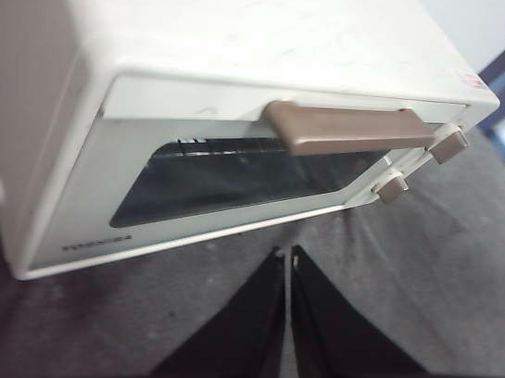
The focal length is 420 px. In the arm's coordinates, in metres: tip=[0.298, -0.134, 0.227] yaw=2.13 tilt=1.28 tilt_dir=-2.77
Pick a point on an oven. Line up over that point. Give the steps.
Oven: at (263, 73)
Spot straight below the gripper: below the picture
Offset right in the picture: about -0.017 m
Offset up in the picture: about 0.080 m
Picture right, in the arm's axes = (cos(yaw), sin(yaw)) = (cos(2.13), sin(2.13)) = (-0.531, 0.848)
Picture up, in the arm's axes = (-sin(yaw), cos(yaw)) = (-0.848, -0.531)
Move = offset right * picture right + offset up * picture up = -0.017 * (-0.531, 0.848) + 0.080 * (-0.848, -0.531) = (-0.059, -0.057) m
New position = tip + move = (0.298, -0.134) + (-0.059, -0.057) = (0.239, -0.191) m
Distance to move = sqrt((-0.059)^2 + (-0.057)^2) = 0.082 m
Lined up already (within 0.02 m)? 0.082 >= 0.02, so no
